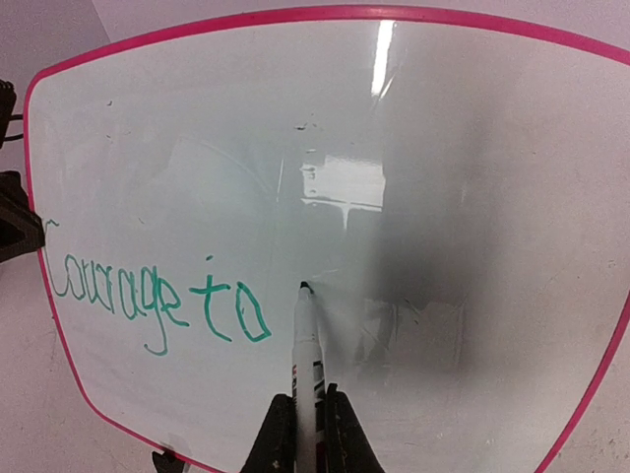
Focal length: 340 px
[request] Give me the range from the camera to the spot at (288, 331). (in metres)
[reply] ~0.148 m
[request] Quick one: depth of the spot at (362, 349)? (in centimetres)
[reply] ~14.0 cm
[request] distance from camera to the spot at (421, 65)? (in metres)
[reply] ~0.102 m
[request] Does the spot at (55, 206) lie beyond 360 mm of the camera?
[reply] no
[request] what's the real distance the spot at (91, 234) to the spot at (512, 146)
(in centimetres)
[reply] ~20.9 cm
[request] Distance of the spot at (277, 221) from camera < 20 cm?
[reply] yes
